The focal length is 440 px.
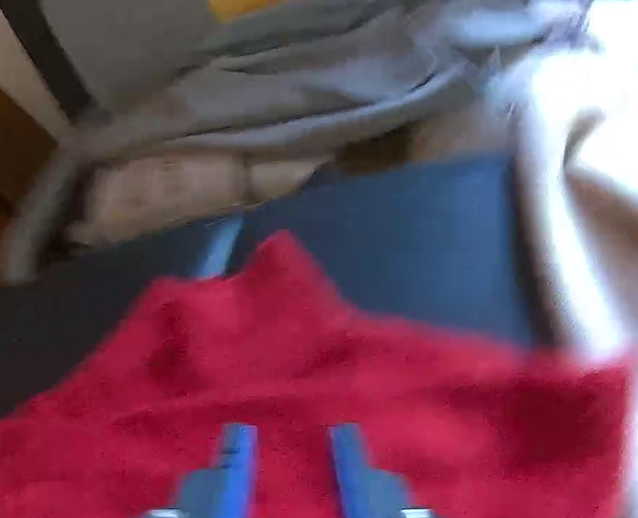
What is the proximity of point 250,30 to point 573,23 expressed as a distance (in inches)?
19.12

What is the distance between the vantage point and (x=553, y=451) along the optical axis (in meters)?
0.14

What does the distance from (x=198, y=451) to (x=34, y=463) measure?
166 mm

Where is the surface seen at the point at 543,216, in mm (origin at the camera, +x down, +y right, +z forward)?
(-23, 107, 189)

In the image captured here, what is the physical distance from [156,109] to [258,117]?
25.2cm

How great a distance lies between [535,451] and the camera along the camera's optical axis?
146mm

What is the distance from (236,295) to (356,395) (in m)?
0.11

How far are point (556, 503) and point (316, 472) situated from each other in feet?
0.35

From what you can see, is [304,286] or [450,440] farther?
[304,286]

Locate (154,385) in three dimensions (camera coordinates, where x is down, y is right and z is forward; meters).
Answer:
(0.080, -0.106, 0.258)

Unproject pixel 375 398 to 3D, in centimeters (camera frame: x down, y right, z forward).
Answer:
(6.3, 2.6, 19.0)

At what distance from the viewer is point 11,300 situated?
0.50 m

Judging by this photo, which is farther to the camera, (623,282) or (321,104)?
(321,104)

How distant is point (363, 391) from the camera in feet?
0.64

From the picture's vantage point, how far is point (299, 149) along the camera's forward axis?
562 millimetres

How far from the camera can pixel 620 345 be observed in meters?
0.15

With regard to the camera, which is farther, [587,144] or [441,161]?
[441,161]

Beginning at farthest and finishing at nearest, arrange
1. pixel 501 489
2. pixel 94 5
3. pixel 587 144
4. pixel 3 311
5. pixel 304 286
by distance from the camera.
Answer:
pixel 94 5 > pixel 3 311 > pixel 304 286 > pixel 587 144 > pixel 501 489

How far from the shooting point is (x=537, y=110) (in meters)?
0.21

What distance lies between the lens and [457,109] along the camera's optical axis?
0.46 meters

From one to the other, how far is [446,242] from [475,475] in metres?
0.13

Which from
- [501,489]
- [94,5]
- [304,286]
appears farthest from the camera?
[94,5]

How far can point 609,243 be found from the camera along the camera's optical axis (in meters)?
0.17
